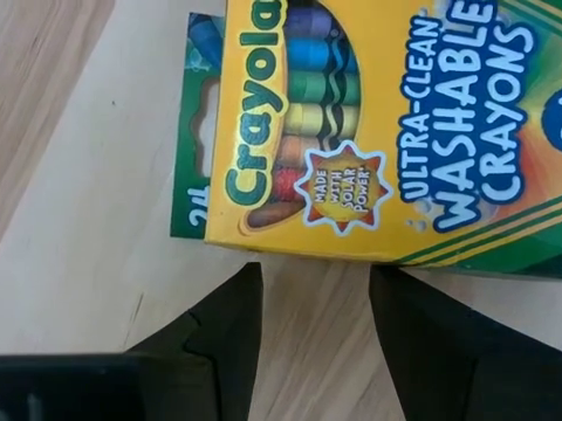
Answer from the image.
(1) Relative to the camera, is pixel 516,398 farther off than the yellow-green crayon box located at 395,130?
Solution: Nope
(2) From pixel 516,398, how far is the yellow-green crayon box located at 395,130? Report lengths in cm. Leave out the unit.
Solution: 6.3
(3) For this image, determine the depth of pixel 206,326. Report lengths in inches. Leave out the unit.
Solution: 2.7
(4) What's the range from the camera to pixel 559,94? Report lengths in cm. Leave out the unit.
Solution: 9.2
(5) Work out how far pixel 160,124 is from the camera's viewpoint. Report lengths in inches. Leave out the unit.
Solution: 5.0
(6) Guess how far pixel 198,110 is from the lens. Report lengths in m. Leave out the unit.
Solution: 0.110
